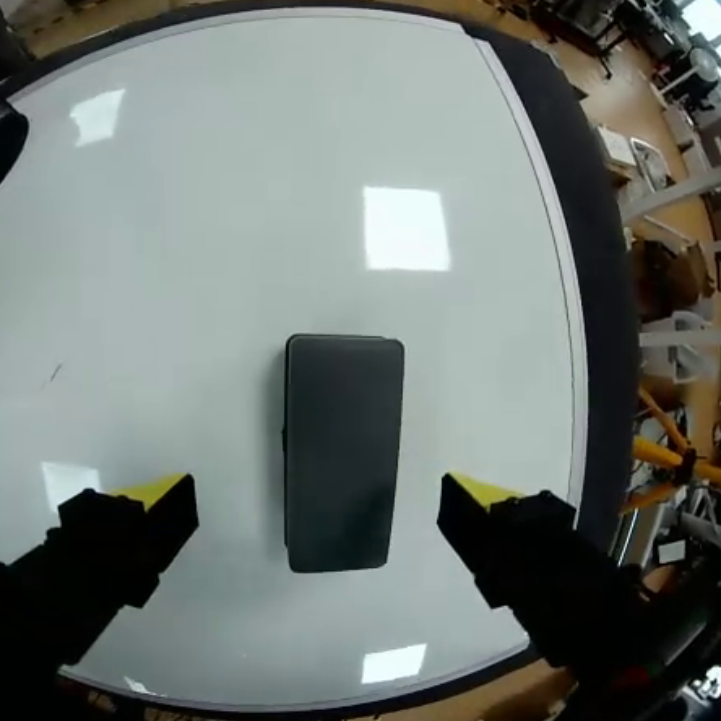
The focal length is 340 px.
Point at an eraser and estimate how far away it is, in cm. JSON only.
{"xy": [343, 444], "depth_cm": 13.4}
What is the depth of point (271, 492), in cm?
17.3
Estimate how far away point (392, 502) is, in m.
0.14
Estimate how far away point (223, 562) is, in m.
0.17
